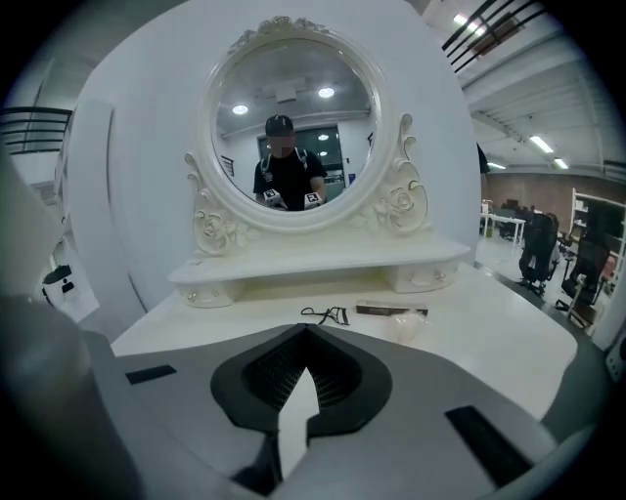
Between the pale pink puff @ x=406, y=324 and the slim dark stick @ x=391, y=311, the more distant from the lens is the slim dark stick.
Between pixel x=287, y=312 and pixel x=401, y=238, the more distant from the lens is pixel x=401, y=238.
Between the black eyelash curler @ x=325, y=314 and pixel x=381, y=186, the more distant from the lens is pixel x=381, y=186.
The picture puts pixel x=422, y=274 at a depth of 0.262 meters.
The camera is separated from pixel x=228, y=314 by 0.294 meters.
In camera coordinates, pixel x=413, y=164 has a depth of 0.295 meters.
The estimated distance from pixel x=287, y=312 to pixel x=228, y=314 is 0.137 meters.
Pixel x=264, y=270 has a depth from the camera of 0.286 meters.
